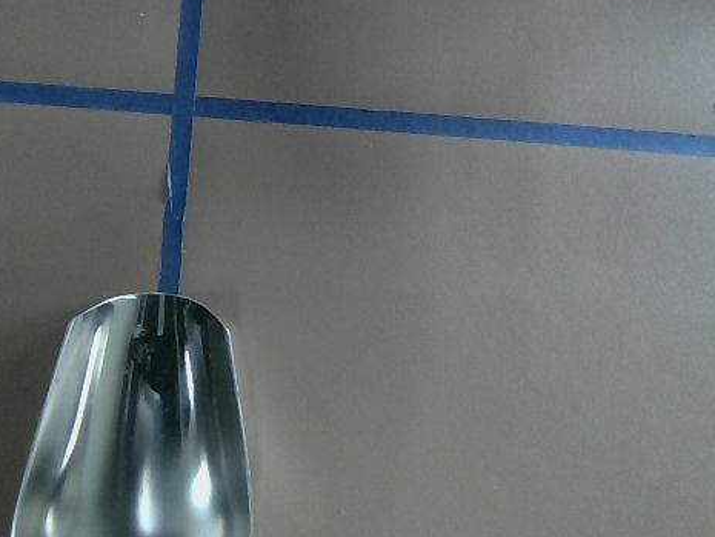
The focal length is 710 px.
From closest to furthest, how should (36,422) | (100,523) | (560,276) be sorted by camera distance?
(100,523) < (36,422) < (560,276)

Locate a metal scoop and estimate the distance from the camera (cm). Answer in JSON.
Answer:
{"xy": [133, 477], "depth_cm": 30.3}

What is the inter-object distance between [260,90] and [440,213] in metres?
0.104

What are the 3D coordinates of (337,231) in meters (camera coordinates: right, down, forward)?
(-0.010, -0.018, 0.339)

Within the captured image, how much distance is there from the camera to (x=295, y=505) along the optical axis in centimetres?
33.7

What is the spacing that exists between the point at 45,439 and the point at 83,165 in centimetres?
12.5

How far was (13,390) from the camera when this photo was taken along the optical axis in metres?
0.323

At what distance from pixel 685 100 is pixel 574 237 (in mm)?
88

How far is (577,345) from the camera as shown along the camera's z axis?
352 millimetres

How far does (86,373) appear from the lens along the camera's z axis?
12.09 inches

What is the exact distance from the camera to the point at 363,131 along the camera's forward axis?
0.340 m

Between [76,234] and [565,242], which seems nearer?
[76,234]

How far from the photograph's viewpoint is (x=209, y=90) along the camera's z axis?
0.332m

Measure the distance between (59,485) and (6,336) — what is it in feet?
0.247

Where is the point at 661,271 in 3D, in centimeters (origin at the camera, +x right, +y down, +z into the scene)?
(14.8, 0.1, 35.6)

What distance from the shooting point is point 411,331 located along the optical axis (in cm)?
34.3

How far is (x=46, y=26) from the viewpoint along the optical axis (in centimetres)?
32.4

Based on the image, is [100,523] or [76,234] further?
[76,234]
